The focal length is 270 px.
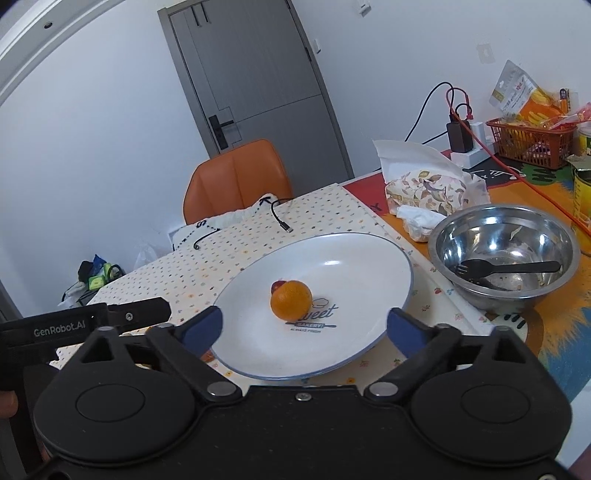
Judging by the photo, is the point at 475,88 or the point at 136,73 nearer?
the point at 475,88

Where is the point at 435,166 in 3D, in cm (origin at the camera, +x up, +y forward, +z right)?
(10.2, 32.4, 17.3)

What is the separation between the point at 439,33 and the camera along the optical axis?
57.1cm

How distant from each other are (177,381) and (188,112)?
6.111 feet

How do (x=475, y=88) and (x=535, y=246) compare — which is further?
(x=475, y=88)

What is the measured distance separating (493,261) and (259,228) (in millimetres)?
442

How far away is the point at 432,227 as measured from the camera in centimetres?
30.6

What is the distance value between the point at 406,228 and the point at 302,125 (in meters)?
1.586

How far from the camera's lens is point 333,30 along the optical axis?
1132 mm

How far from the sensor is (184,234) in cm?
100.4

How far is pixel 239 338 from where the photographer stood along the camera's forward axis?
0.259 meters

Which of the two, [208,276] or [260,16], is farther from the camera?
[260,16]

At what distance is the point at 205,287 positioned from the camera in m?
0.413

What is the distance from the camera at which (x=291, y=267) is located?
336mm

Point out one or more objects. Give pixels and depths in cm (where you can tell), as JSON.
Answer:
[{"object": "red fruit", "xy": [278, 285]}, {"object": "black plastic fork", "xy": [510, 267], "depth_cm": 20.5}, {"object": "orange", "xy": [291, 305], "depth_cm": 24.9}, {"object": "plate", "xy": [362, 258], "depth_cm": 29.7}, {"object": "floral packet", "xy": [425, 188], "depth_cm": 33.5}, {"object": "steel bowl", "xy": [554, 236]}]

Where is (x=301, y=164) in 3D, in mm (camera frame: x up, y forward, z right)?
(537, 1824, -18)

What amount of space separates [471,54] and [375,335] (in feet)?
2.557

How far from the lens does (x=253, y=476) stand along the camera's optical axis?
3.3 centimetres
